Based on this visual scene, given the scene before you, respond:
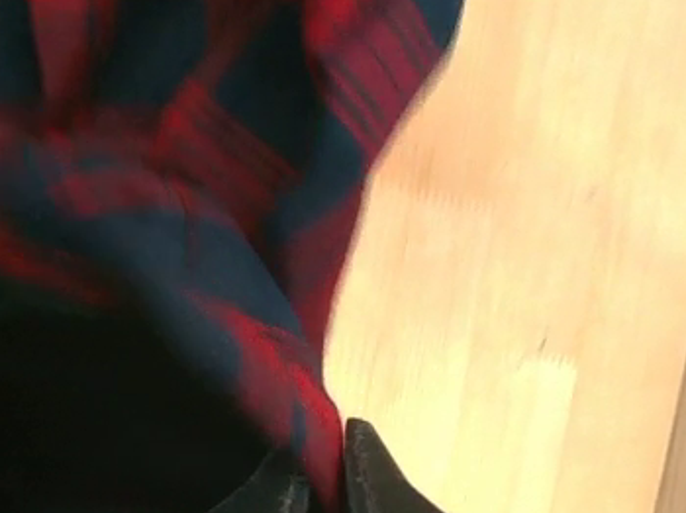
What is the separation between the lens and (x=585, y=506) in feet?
1.191

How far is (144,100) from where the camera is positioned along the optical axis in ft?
0.809

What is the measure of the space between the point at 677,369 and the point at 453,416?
0.124 meters

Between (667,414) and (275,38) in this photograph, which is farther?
(667,414)

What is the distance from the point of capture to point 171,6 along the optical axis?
0.258m

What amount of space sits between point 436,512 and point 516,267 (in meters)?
0.263

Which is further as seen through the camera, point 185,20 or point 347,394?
point 347,394

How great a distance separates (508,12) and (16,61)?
20.2cm

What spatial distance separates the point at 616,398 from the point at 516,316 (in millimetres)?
71

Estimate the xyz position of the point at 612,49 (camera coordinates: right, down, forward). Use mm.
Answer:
(122, -93, 360)

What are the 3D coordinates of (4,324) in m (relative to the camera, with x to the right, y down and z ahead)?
(-0.093, 0.019, 0.210)

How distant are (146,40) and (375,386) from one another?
0.535ft

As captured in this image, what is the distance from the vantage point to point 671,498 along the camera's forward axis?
0.370 m

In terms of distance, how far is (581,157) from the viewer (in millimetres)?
356

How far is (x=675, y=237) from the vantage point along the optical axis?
375mm

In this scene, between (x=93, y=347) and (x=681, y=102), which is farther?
(x=681, y=102)

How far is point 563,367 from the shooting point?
1.170ft

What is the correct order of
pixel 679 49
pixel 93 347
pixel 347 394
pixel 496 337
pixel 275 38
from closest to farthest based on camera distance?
pixel 93 347 < pixel 275 38 < pixel 347 394 < pixel 496 337 < pixel 679 49

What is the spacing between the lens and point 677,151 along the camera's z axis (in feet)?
1.226

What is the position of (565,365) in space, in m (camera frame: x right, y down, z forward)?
(0.104, 0.051, 0.357)

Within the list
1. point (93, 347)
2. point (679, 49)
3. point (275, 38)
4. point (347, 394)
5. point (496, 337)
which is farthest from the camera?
point (679, 49)

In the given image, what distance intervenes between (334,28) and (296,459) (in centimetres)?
12.7

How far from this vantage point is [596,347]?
0.362m
